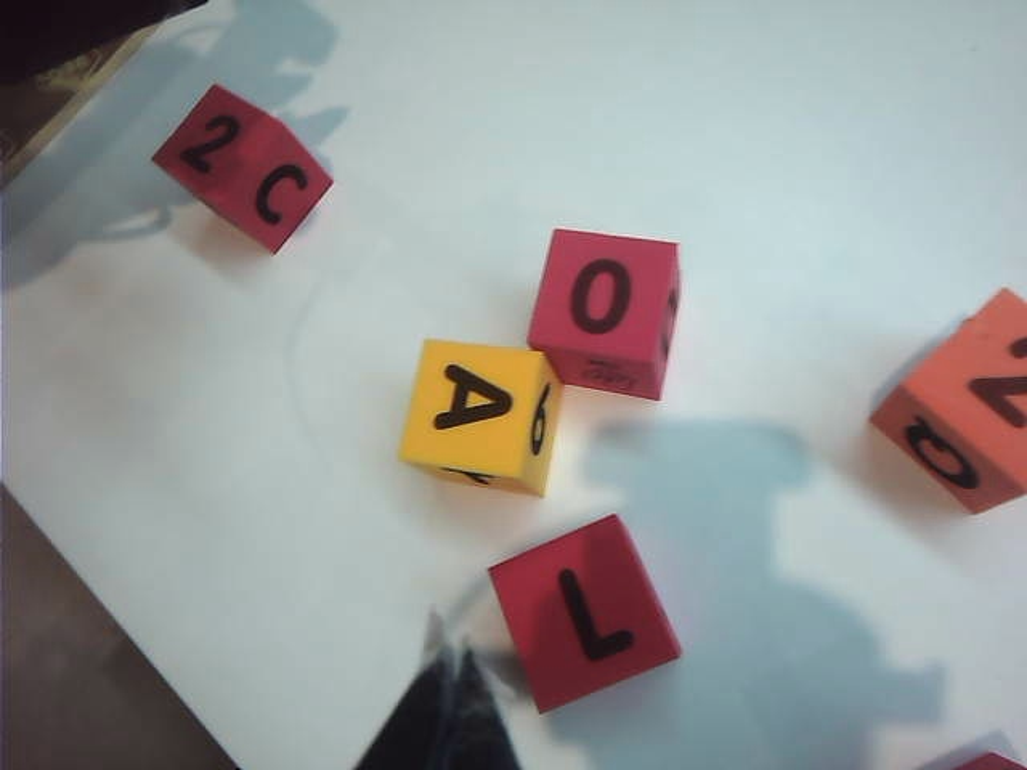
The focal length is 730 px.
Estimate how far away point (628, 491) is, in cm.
30.7
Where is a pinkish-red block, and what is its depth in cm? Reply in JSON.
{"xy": [604, 316], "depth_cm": 27.9}
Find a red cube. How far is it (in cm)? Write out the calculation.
Location: (589, 626)
Edge pixels: (551, 541), (611, 683)
Size in the image = √((611 − 551)² + (683 − 541)²) = 154 px
Real size ≈ 5.0 cm
Distance from the camera = focal length × real size ÷ size in the image = 730 × 5.0 ÷ 154 = 23.7 cm
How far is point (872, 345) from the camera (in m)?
0.30
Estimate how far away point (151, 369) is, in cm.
37.9
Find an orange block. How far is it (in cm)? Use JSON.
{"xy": [957, 413], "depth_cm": 24.0}
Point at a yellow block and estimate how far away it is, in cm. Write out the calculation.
Location: (483, 416)
Edge pixels: (412, 401), (554, 427)
Size in the image = √((554 − 412)² + (427 − 401)²) = 144 px
Real size ≈ 6.0 cm
Distance from the camera = focal length × real size ÷ size in the image = 730 × 6.0 ÷ 144 = 30.4 cm
